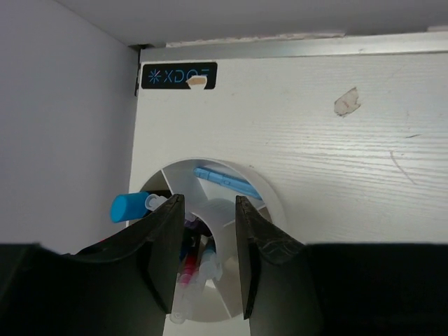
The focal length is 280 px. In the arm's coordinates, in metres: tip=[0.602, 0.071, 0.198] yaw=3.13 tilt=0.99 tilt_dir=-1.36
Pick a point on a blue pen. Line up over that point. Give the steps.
Blue pen: pixel (225, 180)
Where the gripper would land: (266, 194)
Error right in the image ≈ -0.034 m
Error up in the image ≈ 0.017 m
Image right, in the arm's axes = (cos(yaw), sin(yaw)) = (cos(3.13), sin(3.13)) = (-1.000, 0.012)
Image up, in the arm's axes = (-sin(yaw), cos(yaw)) = (-0.012, -1.000)
Move = error right * image right + error up * image up = -0.034 * (-1.000, 0.012) + 0.017 * (-0.012, -1.000) = (0.034, -0.017) m
Goal = tip + move = (0.602, 0.071) + (0.034, -0.017) = (0.636, 0.054) m
Distance to move = sqrt(0.034^2 + (-0.017)^2) = 0.038 m
Lined up before moving (within 0.02 m)? 0.038 >= 0.02, so no
